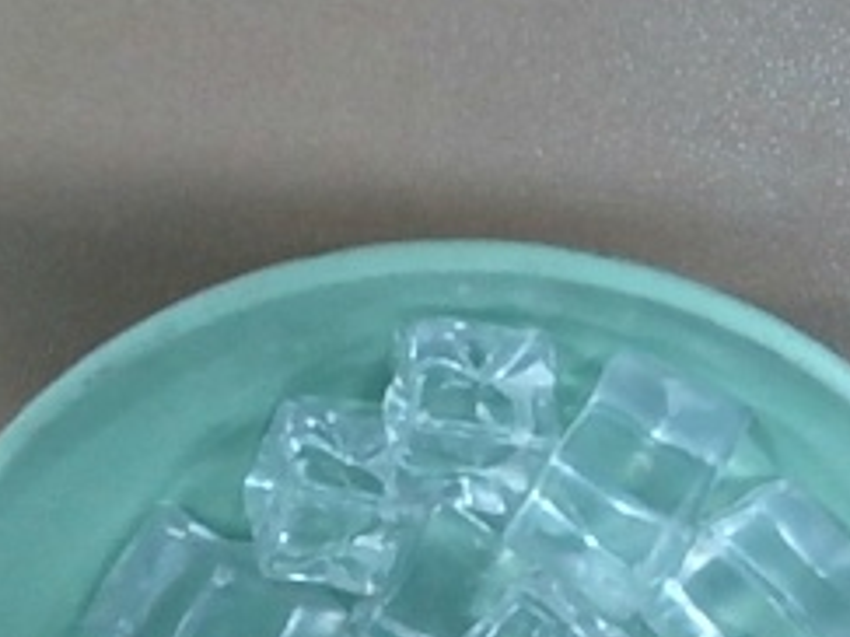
**How far should the jaws open to grab the ice cube seen at (624,481), in centimetres? Roughly is fine.**
~2cm

**From the camera, how far is the ice cube seen at (624,481), in centimetres? Roughly is fine.**
~16cm

